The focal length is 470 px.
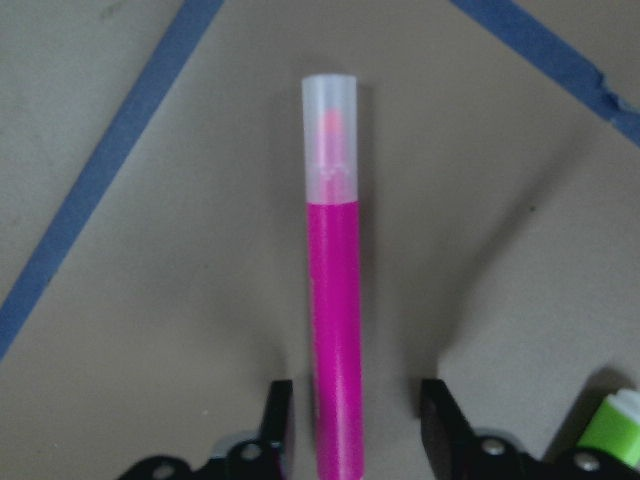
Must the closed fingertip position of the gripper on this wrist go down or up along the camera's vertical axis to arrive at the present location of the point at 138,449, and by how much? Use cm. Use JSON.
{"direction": "down", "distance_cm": 1.9}

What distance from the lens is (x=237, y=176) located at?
146 mm

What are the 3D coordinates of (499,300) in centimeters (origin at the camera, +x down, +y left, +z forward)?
(1.9, -5.5, 14.5)

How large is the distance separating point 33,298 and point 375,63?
139 millimetres

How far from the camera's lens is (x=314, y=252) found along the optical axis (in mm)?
139

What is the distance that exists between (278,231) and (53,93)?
8.4cm

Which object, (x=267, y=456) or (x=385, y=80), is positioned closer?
(x=267, y=456)

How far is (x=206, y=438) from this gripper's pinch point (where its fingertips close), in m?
0.055

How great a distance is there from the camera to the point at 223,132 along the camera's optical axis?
0.144 meters

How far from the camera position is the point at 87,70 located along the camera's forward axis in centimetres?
14.5

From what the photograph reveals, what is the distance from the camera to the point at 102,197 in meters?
0.152

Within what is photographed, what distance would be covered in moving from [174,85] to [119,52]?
2.0 centimetres

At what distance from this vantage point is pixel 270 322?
0.154 meters

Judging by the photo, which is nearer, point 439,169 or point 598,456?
point 598,456

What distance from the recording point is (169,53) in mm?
141

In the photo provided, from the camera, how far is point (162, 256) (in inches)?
6.06

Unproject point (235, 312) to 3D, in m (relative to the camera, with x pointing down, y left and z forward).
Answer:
(0.024, 0.029, 0.155)

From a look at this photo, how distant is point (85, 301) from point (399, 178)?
0.374ft

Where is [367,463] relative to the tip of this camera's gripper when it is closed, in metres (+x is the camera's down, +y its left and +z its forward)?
(0.020, -0.004, 0.001)

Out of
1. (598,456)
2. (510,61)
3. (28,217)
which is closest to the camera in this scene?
(598,456)

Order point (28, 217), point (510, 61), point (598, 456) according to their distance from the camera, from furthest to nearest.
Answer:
point (28, 217)
point (510, 61)
point (598, 456)

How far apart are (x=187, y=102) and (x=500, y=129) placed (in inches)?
3.71

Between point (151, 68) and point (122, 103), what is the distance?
14mm

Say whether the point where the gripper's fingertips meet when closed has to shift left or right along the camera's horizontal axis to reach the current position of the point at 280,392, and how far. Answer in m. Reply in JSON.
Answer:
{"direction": "left", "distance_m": 0.025}

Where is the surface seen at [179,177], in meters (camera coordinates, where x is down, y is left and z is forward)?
(-0.020, 0.045, 0.148)

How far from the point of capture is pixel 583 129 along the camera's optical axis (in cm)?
13.3

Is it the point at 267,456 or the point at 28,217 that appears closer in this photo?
the point at 267,456
